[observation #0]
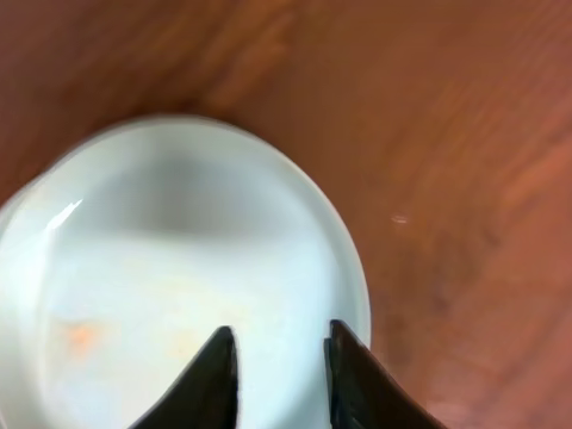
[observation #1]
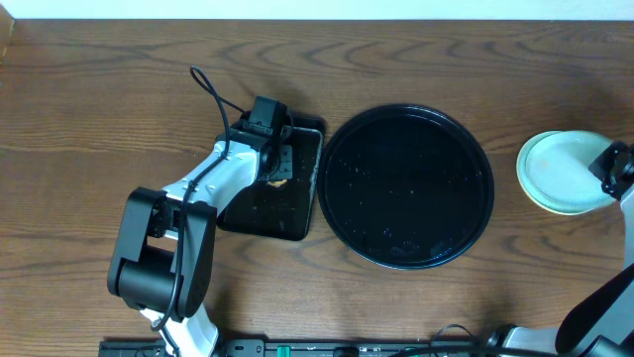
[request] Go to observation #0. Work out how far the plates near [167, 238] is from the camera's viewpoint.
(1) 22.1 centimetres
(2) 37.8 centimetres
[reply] 1
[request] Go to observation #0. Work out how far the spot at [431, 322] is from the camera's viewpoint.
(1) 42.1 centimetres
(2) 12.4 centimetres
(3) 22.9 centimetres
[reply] 3
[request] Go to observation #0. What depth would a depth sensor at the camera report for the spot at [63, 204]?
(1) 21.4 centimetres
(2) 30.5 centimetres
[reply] 1
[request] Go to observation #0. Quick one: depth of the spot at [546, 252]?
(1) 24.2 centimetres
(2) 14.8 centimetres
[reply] 1
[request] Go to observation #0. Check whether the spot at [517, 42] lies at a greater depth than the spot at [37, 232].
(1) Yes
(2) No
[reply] 1
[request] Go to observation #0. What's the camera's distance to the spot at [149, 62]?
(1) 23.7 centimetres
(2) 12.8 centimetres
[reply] 1
